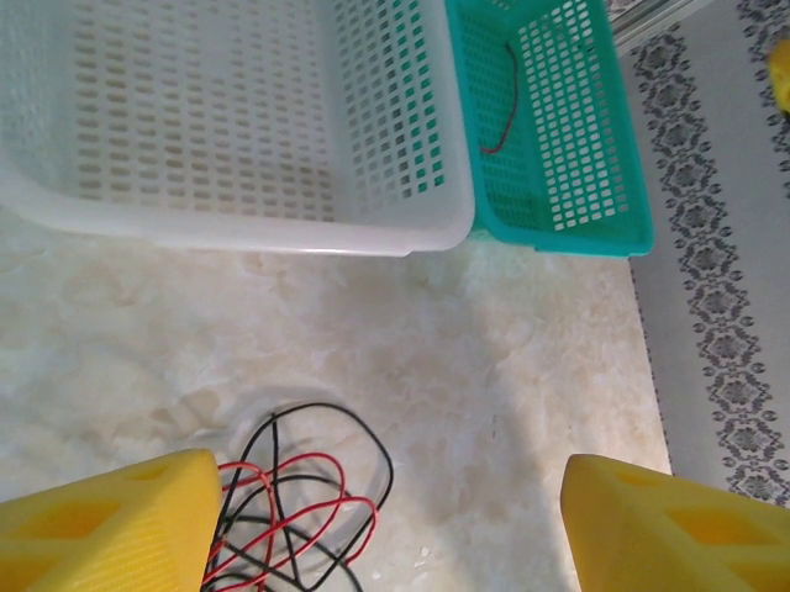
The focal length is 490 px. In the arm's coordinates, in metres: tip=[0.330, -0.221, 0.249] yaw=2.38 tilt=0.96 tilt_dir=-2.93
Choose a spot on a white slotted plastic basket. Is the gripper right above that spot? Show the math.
White slotted plastic basket: at (212, 123)
Spot straight below the gripper: (128, 452)
Gap right in the image ≈ 0.019 m
Gap up in the image ≈ 0.214 m
Image right, in the arm's axes = (cos(yaw), sin(yaw)) = (cos(2.38), sin(2.38)) = (-0.724, 0.690)
Image up, in the arm's axes = (-sin(yaw), cos(yaw)) = (-0.690, -0.724)
Move = gap right × image right + gap up × image up = 0.019 × (-0.724, 0.690) + 0.214 × (-0.690, -0.724) = (-0.161, -0.142) m
Goal = tip + move = (0.330, -0.221) + (-0.161, -0.142) = (0.169, -0.363) m
Length of the move = √((-0.161)² + (-0.142)²) = 0.215 m
Lined up (within 0.02 m)? 0.215 ≥ 0.02, so no
